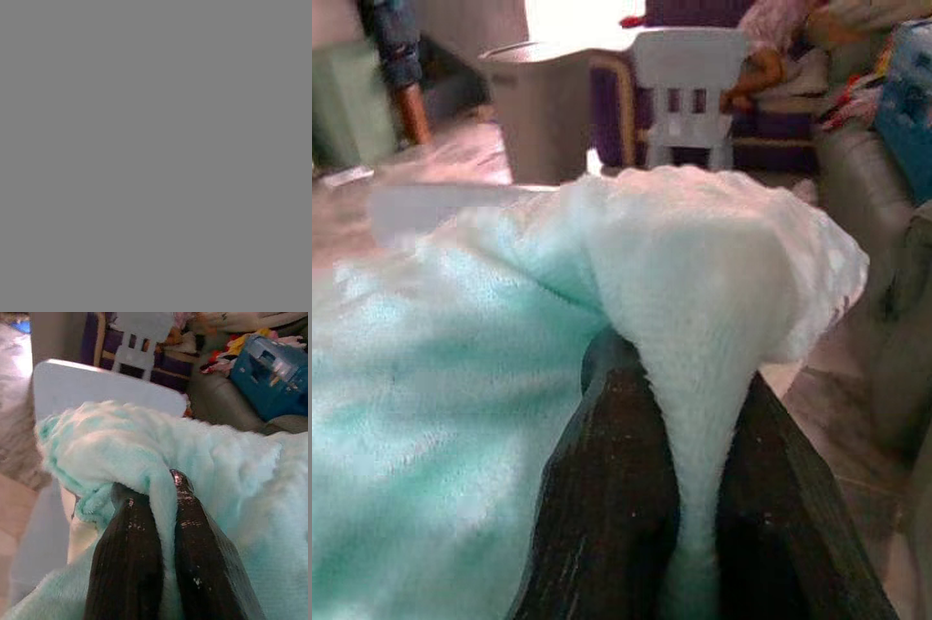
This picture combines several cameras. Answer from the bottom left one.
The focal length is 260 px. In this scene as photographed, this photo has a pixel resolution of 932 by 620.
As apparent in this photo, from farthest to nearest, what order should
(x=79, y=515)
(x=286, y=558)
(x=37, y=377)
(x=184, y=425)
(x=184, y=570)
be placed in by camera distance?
(x=37, y=377) > (x=184, y=425) > (x=79, y=515) > (x=286, y=558) > (x=184, y=570)

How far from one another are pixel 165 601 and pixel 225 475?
0.07 meters

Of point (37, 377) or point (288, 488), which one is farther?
point (37, 377)

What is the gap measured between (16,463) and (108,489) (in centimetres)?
125.3

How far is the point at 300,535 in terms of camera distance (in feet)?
0.32

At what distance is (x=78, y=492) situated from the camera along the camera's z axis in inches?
4.37

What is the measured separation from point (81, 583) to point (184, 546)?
0.111ft

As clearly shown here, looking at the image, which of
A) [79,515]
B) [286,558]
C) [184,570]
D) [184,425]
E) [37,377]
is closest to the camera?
[184,570]

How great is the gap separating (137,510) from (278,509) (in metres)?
0.06

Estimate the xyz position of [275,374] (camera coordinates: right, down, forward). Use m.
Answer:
(0.534, -0.406, 1.182)

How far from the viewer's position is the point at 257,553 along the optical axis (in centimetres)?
8.9

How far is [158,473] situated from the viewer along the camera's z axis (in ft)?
0.25

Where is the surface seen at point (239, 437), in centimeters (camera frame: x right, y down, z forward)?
(4.6, -1.5, 14.5)

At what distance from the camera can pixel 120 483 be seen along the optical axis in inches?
3.37

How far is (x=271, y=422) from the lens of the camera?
1.04 meters

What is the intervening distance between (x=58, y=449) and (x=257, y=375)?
4.544 feet

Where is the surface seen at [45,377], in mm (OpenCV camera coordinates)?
(-258, -211, 602)

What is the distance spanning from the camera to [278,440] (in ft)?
0.52

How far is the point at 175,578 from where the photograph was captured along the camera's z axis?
2.49 inches

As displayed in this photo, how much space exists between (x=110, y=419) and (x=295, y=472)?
93 mm

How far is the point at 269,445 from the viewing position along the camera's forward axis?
0.15 m

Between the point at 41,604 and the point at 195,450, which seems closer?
the point at 41,604

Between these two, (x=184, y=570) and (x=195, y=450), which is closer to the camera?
(x=184, y=570)
